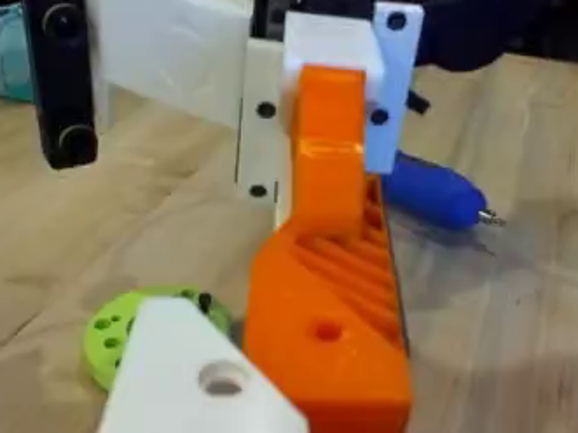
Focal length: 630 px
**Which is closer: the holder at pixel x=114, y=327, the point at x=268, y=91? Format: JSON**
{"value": "point at x=268, y=91"}

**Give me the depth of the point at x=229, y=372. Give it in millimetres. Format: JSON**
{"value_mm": 83}

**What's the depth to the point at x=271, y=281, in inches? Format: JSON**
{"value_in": 4.4}

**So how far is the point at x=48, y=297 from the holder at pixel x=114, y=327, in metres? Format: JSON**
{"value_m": 0.081}

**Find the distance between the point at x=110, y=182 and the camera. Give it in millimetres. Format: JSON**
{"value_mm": 560}

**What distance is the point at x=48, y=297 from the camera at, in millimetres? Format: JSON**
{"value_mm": 434}

